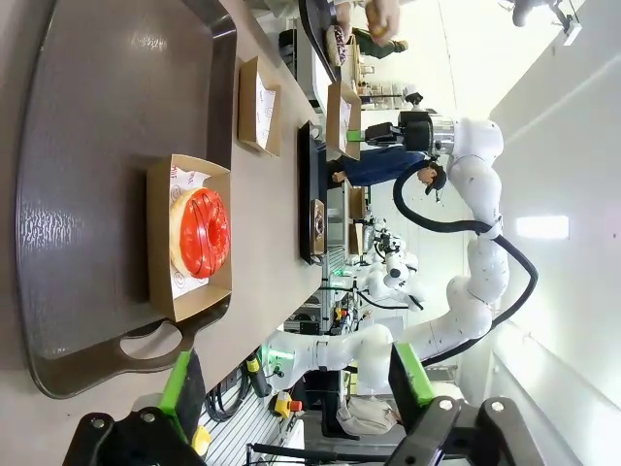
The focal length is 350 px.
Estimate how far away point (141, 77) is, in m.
0.27
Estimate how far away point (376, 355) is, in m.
0.99
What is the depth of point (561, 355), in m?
2.31
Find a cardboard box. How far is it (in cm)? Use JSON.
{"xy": [201, 298], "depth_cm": 35.0}
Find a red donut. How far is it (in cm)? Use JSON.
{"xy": [199, 220], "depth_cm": 32.7}
